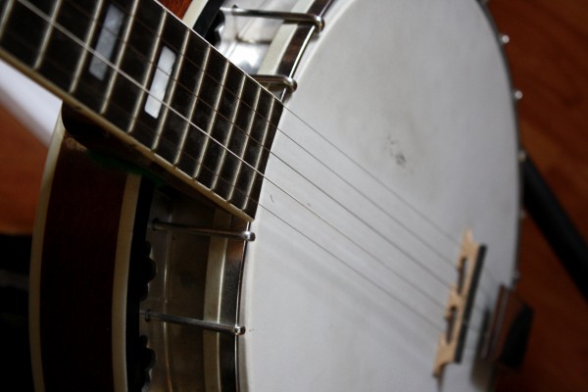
Of the metal hardware at 202,230 and the fret marker inlay at 107,41, the one in front from the camera's view is the fret marker inlay.
From the viewpoint of this photo, the point at 366,16 is 54 cm away.
From the lens, the fret wire at 171,88 is about 42 cm away.
